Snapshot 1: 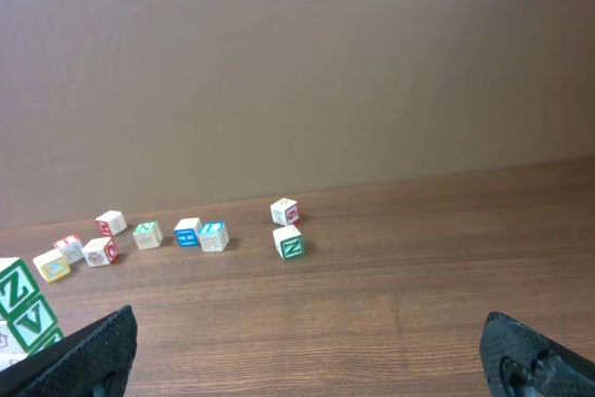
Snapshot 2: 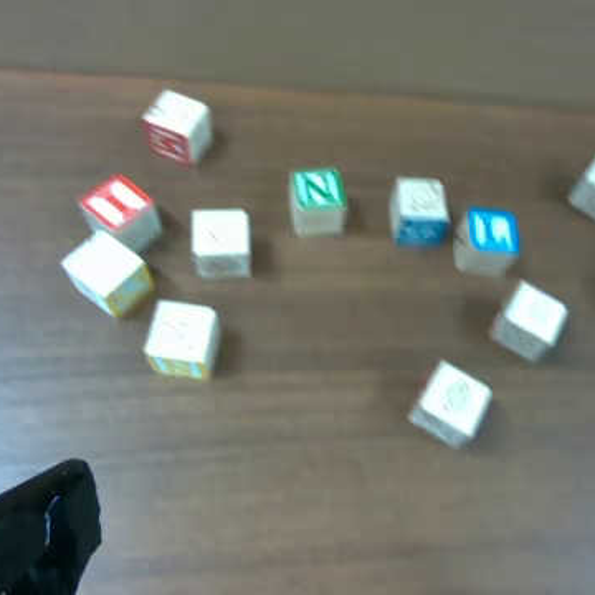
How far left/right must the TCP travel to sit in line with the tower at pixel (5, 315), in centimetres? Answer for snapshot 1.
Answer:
The left/right displacement of the tower at pixel (5, 315) relative to the tool tip is 19.6 cm left.
